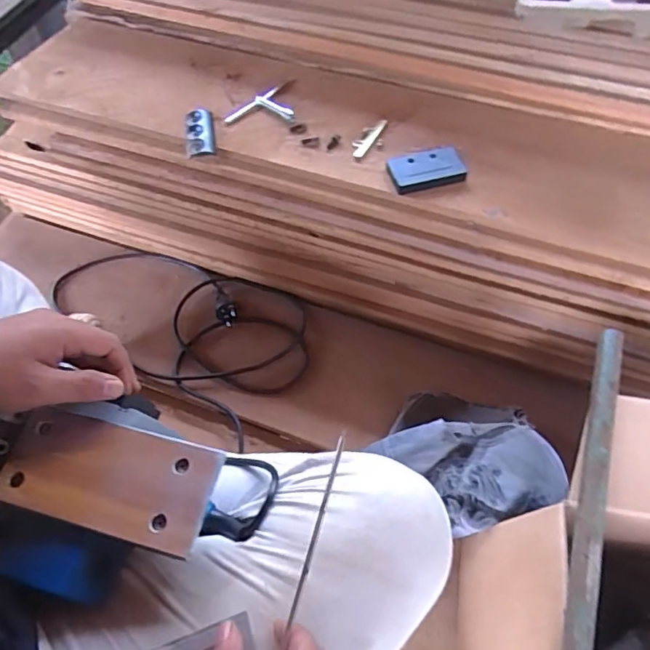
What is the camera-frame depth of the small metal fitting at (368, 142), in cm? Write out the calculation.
Opposite edges: (387, 120), (352, 156)
Actual size across the view: about 5.9 cm
Apparent size = sqrt((387 - 352)^2 + (156 - 120)^2) = 50 px
Focal length: about 550 px
Depth = focal length * actual size / apparent size = 550 * 5.9 / 50 = 64.9 cm
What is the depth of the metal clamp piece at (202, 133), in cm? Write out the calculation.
Opposite edges: (197, 109), (201, 156)
Actual size across the view: about 5.7 cm
Apparent size = sqrt((201 - 197)^2 + (156 - 109)^2) = 47 px
Depth = focal length * actual size / apparent size = 550 * 5.7 / 47 = 66.7 cm
